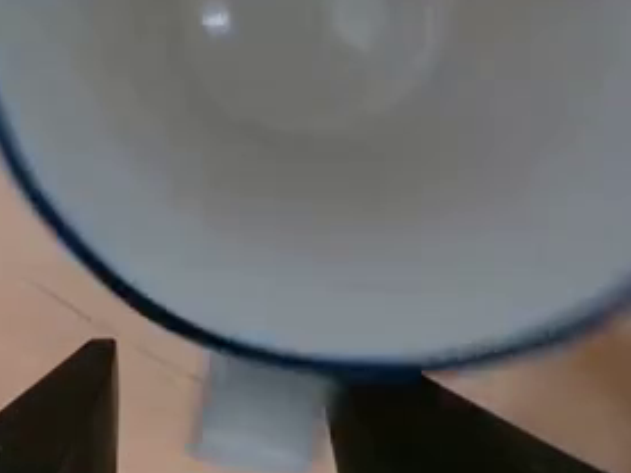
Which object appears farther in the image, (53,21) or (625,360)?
(625,360)

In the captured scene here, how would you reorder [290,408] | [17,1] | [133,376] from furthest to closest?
[133,376] > [290,408] > [17,1]

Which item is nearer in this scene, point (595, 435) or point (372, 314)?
point (372, 314)

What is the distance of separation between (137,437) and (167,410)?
0.040 ft

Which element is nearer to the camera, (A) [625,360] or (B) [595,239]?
(B) [595,239]

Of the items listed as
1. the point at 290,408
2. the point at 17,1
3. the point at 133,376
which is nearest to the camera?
the point at 17,1

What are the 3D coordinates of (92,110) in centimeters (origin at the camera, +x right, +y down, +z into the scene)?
(-2.3, -1.3, 7.5)

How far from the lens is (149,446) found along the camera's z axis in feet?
0.655

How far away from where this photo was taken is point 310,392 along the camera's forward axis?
0.309 feet

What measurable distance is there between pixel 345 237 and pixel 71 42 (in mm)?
35

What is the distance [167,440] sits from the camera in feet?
0.653

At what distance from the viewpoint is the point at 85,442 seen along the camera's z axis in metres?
0.075

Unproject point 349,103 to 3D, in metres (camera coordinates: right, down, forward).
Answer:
(0.007, -0.030, 0.173)

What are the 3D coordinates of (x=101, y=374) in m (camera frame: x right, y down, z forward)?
(-0.026, 0.017, 0.088)

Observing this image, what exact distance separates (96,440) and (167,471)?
128 millimetres

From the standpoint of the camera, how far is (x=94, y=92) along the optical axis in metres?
0.076

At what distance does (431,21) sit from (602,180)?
0.101 metres

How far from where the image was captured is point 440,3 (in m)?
0.168

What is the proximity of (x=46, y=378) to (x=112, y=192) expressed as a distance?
2.7 centimetres

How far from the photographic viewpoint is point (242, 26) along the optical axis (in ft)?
0.548

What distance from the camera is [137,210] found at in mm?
75

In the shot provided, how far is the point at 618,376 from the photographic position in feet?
0.658

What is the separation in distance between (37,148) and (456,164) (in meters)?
0.042
